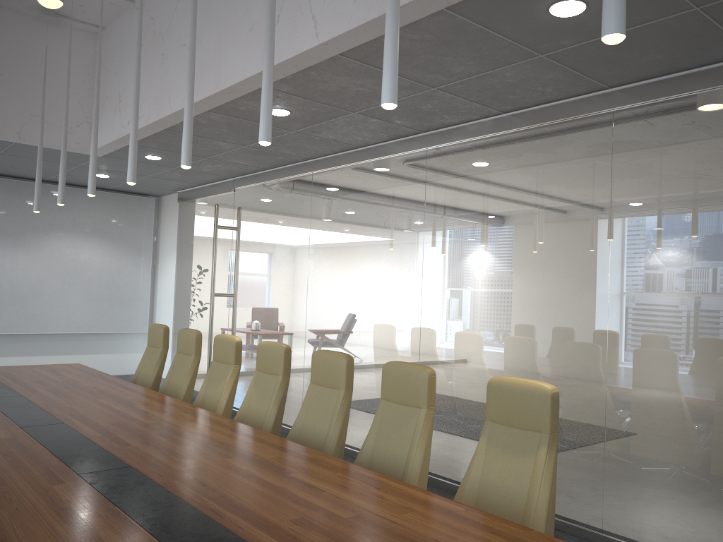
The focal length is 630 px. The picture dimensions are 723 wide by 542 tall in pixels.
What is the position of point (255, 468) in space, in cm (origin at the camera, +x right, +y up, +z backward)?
(-56, -104, -328)

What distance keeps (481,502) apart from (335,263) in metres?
4.42

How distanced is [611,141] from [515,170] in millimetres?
900

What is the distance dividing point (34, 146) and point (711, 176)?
24.2 ft

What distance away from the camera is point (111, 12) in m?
7.29

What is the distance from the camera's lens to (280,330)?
27.2 feet

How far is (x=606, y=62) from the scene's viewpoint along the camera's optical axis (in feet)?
14.2

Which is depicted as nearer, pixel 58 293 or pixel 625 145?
pixel 625 145

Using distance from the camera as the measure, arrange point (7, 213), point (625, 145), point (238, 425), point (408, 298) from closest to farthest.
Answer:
1. point (238, 425)
2. point (625, 145)
3. point (408, 298)
4. point (7, 213)

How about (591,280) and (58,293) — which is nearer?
(591,280)

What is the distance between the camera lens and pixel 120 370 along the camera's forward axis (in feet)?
37.1

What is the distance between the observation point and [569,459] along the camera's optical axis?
500 centimetres

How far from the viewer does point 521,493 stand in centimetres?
323

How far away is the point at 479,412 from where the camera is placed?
5711mm

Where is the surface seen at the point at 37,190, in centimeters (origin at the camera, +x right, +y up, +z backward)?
(-374, 93, -723)

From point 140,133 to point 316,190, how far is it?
2.16 metres

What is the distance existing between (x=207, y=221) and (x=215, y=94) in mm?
4932

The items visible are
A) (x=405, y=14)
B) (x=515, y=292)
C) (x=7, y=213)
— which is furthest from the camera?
(x=7, y=213)

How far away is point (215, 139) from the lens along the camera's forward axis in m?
7.03

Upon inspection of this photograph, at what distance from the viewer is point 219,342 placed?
584 centimetres

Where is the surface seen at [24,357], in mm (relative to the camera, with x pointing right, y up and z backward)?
(-5548, -1423, -10304)

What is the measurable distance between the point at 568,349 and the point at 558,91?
2.07 m
